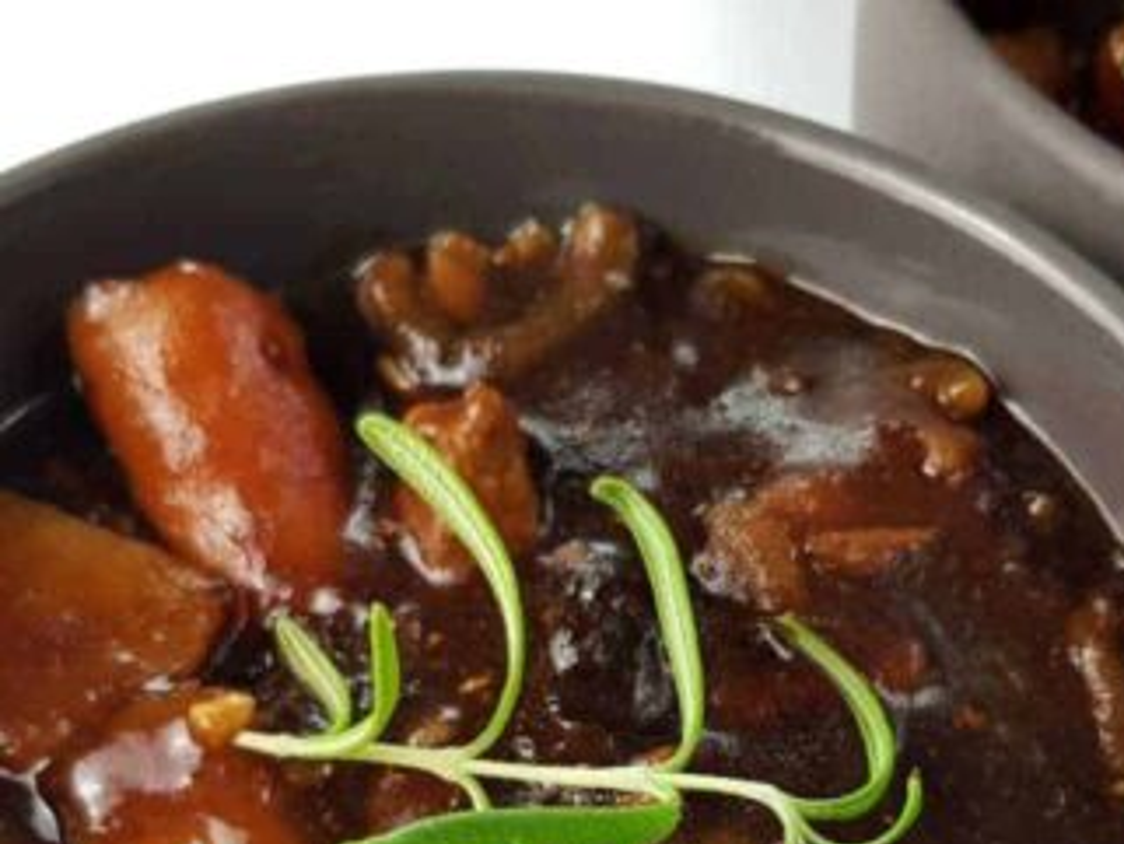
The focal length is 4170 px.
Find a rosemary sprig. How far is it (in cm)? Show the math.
Location: (562, 828)
Edges: (239, 737), (898, 835)
Span in pixels = √((898 − 239)² + (835 − 737)²) = 666 px
Real span ≈ 6.0 cm
Distance = focal length × real span / span in pixels = 4170 × 6.0 / 666 = 37.6 cm
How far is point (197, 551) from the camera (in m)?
0.418
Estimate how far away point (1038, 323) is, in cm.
43.8
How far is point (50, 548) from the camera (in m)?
0.415
